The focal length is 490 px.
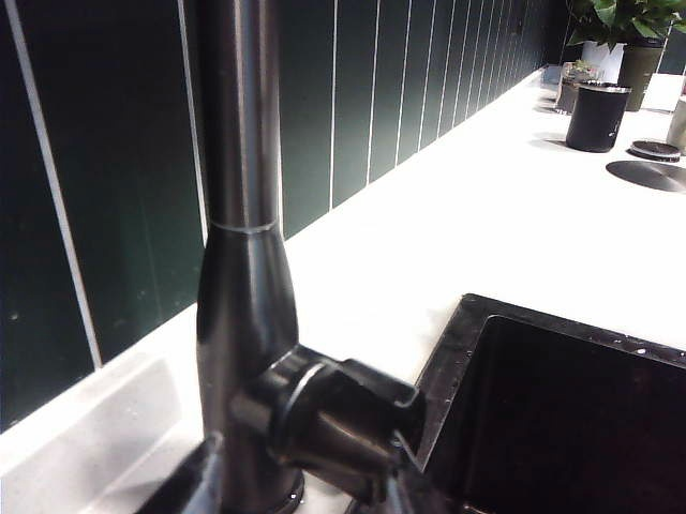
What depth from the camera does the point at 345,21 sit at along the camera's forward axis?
0.361 m

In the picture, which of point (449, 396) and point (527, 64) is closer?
point (449, 396)

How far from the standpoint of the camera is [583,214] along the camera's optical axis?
1.964 ft

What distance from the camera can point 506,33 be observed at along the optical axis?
0.923 m

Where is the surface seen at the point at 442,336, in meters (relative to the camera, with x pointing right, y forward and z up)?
(0.066, 0.358, -0.058)

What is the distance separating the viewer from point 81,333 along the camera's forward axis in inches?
8.51

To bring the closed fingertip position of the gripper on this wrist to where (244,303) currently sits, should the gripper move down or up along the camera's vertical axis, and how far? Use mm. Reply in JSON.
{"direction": "up", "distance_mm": 21}

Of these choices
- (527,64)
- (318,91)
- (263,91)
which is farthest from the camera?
(527,64)

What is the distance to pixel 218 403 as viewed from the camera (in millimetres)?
194

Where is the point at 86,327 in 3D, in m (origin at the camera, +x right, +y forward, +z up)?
(-0.118, 0.217, -0.031)

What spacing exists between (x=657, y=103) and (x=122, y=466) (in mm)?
1597

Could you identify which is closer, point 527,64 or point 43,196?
point 43,196

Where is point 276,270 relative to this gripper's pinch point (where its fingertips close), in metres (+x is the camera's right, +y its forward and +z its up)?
(-0.019, 0.085, 0.033)

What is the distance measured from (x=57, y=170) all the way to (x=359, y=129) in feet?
0.927

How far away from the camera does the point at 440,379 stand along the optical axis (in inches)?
12.32

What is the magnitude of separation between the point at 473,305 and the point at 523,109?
981mm

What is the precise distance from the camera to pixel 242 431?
0.638 feet

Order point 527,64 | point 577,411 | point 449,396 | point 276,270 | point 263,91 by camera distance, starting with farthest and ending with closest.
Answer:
point 527,64 → point 577,411 → point 449,396 → point 276,270 → point 263,91

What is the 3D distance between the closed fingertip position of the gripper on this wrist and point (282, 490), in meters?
0.151

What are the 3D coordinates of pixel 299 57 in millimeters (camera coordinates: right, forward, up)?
(-34, 319, 132)

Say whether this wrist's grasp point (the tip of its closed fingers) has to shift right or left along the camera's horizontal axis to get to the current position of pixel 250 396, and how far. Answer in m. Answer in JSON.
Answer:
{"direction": "left", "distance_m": 0.030}

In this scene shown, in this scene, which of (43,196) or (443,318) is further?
(443,318)

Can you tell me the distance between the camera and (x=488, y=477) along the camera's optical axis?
43.5 cm

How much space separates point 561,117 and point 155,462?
1.168 m

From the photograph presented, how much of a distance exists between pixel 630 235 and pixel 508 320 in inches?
10.60

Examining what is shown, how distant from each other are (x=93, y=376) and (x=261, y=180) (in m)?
0.135

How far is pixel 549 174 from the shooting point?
2.449ft
